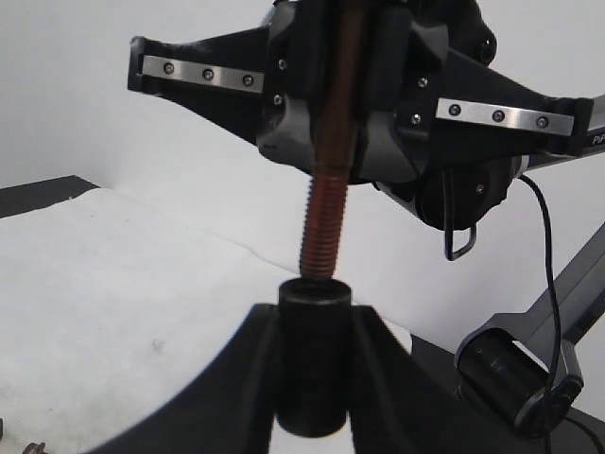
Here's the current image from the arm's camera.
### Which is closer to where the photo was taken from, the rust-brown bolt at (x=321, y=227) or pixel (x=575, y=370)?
the rust-brown bolt at (x=321, y=227)

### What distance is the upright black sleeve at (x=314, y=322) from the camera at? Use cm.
roughly 10.2 cm

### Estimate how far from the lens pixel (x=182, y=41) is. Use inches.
roughly 29.3 in

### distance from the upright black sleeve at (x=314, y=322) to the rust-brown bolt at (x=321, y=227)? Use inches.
roughly 0.8 in

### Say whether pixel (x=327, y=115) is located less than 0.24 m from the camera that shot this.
yes

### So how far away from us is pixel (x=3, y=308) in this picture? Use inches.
roughly 18.9 in

